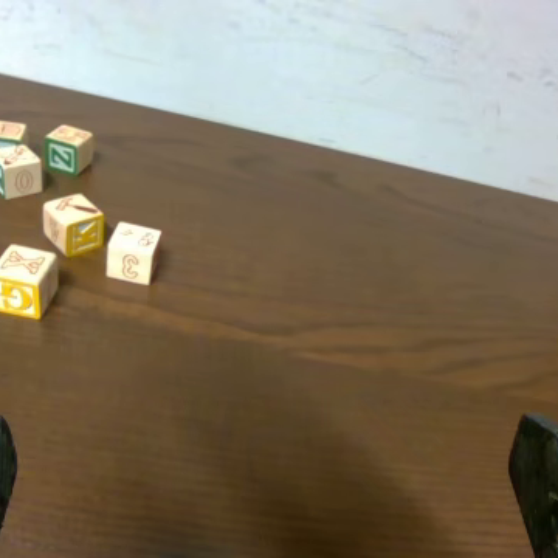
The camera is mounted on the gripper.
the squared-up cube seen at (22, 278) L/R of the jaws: Left.
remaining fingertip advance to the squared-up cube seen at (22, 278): 7.5 inches.
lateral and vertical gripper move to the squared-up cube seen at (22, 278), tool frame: Left by 5.3 inches, down by 2.0 inches.
